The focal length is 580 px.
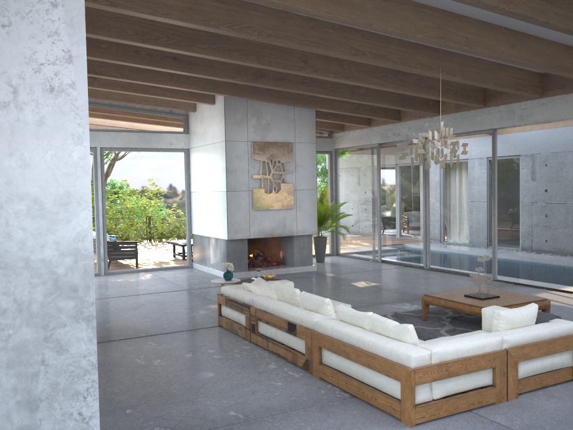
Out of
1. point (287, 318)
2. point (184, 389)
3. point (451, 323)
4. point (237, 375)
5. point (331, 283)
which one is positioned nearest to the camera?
point (184, 389)

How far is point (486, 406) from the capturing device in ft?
14.9

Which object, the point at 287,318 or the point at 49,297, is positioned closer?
the point at 49,297

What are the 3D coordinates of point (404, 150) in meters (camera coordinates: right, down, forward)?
(1.40, -0.77, 6.90)

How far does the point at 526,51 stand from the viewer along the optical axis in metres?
7.44

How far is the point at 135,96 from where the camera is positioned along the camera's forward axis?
11942mm

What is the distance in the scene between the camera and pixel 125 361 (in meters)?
5.96

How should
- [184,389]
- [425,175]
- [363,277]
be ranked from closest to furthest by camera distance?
[184,389] < [363,277] < [425,175]

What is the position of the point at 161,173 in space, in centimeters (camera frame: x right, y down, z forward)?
(-276, -91, 1282)

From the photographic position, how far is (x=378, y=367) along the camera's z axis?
4484 millimetres

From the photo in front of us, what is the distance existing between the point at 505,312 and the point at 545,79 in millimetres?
5786

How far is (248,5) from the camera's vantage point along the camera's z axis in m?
6.87

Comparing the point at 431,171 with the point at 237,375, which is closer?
the point at 237,375

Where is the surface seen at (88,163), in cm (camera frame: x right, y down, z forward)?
(-75, -19, 221)

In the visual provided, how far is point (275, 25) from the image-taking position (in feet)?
23.1

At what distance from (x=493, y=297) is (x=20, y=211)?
613 cm

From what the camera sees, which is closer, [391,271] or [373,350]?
[373,350]

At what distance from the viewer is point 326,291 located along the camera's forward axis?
384 inches

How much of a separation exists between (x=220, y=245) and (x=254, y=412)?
24.0 feet

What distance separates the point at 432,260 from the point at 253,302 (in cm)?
639

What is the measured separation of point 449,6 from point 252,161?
5.61m

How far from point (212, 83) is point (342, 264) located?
16.8ft

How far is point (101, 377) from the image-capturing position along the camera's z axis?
17.9 feet
